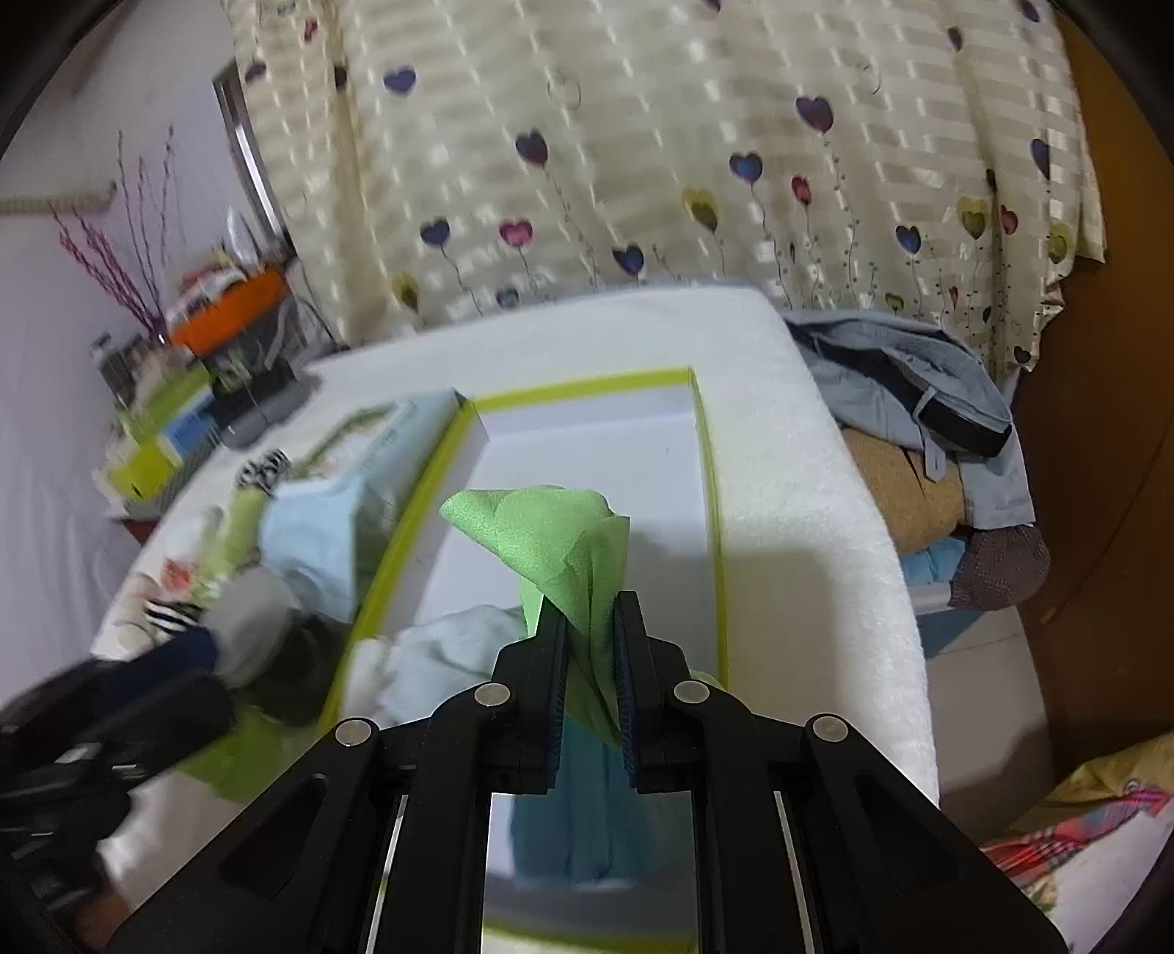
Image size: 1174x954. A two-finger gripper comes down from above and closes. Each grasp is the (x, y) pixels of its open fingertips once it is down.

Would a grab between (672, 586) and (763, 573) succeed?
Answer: Yes

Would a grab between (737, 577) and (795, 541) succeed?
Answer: No

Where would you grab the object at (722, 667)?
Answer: [[688, 563], [745, 558]]

